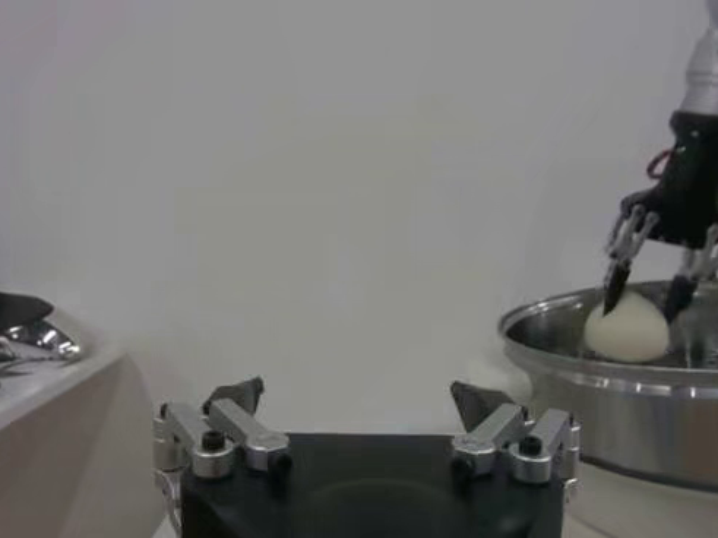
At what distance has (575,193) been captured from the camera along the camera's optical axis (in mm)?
663

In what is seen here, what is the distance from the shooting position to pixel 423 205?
66.5 cm

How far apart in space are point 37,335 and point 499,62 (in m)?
0.72

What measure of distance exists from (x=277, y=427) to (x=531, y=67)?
61.4cm

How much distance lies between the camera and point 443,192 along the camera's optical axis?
663 millimetres

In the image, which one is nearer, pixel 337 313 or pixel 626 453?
pixel 626 453

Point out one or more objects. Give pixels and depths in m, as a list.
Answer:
- bun (626,329): 0.448 m
- steamer (660,383): 0.290 m

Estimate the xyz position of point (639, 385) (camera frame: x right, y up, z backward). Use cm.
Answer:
(17.0, -7.1, -29.7)

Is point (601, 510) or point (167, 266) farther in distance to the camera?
point (167, 266)

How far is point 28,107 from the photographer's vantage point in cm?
66.3

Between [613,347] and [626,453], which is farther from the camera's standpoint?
[613,347]

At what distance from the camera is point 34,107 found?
66.2 cm

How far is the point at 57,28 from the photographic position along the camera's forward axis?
0.65m

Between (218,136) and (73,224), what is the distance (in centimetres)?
25.2

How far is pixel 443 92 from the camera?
64.5 centimetres

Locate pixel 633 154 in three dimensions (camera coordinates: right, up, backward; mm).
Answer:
(370, 154, -658)

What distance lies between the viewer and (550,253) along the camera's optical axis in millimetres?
674

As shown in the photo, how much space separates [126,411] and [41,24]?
1.861 feet
